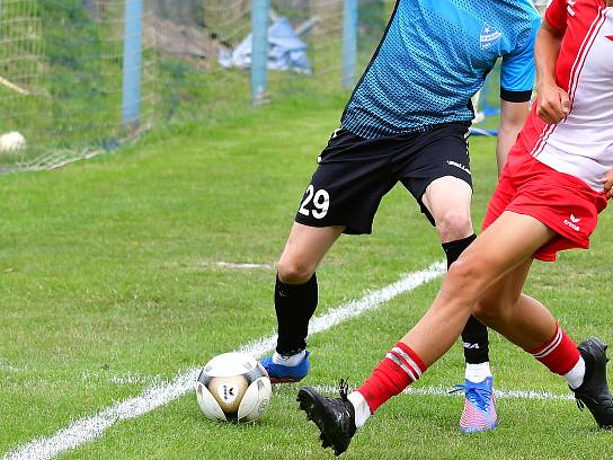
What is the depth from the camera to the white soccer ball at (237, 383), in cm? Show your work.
Edges: (195, 387), (271, 387)
True span across the line of sight ≈ 27.2 cm
Apparent span = 271 − 195 = 76 px
Focal length ≈ 2890 px
Distance = focal length × true span ÷ apparent span = 2890 × 27.2 ÷ 76 = 1034.3 cm
